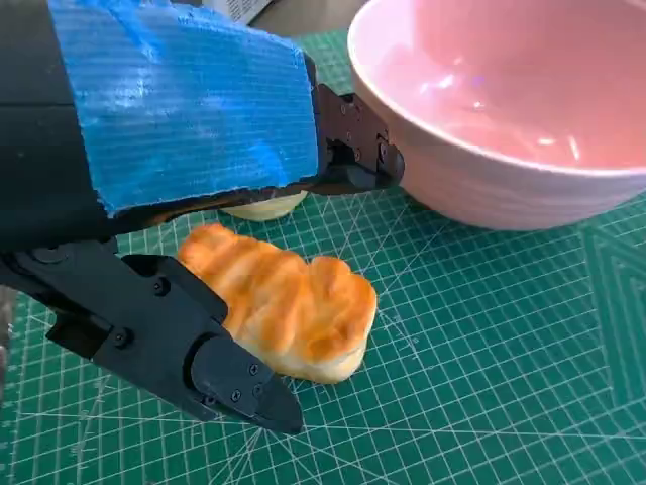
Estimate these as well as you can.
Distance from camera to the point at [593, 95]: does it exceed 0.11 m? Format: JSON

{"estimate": true}

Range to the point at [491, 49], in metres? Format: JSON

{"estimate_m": 0.291}

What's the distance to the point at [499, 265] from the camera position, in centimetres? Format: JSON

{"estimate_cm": 24.1}

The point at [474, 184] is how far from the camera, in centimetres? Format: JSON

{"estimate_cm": 18.3}

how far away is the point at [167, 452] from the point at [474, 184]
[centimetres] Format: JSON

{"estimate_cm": 19.0}

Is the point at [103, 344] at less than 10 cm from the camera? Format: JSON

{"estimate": true}

